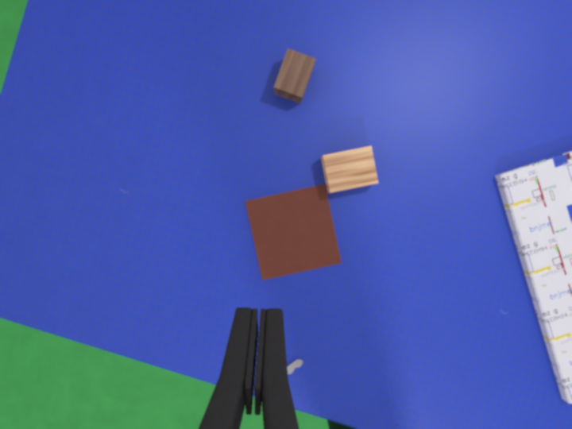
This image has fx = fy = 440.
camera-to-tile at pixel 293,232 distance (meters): 0.419
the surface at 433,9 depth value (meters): 0.413
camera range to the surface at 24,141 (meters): 0.416
